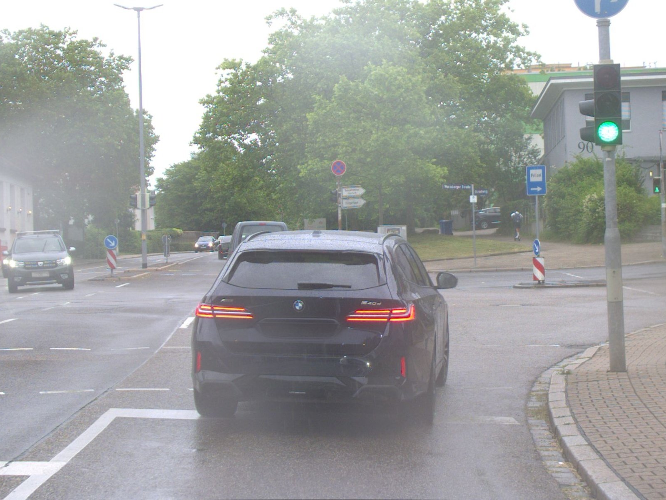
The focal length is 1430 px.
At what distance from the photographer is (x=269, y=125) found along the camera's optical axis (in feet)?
250

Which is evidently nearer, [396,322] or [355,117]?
[396,322]

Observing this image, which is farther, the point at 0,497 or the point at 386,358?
the point at 386,358

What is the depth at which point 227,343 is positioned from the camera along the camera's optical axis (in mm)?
10172

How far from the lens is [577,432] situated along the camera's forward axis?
1051cm

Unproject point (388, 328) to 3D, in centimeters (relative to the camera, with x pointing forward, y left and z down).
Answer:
(1005, -39, 55)

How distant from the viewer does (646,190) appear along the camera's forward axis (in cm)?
6368

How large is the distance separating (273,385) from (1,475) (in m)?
2.24

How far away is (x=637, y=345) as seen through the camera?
1774 centimetres

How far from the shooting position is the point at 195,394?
10.2 metres

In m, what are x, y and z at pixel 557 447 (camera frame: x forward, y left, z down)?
(10.13, -1.59, 1.39)

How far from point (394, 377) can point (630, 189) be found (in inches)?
2133

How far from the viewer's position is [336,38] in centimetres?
7758

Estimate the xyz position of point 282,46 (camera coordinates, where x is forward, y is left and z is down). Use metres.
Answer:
(78.30, 2.79, -11.08)

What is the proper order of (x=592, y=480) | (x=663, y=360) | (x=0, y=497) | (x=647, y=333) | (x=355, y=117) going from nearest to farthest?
(x=0, y=497) < (x=592, y=480) < (x=663, y=360) < (x=647, y=333) < (x=355, y=117)

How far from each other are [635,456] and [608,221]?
2158 inches

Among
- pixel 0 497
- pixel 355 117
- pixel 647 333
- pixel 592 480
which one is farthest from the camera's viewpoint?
pixel 355 117

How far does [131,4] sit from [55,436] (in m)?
47.3

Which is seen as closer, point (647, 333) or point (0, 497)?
point (0, 497)

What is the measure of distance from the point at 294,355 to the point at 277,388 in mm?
257

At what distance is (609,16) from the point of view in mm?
14388

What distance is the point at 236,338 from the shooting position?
10.2 meters

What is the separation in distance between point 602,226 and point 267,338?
181 feet
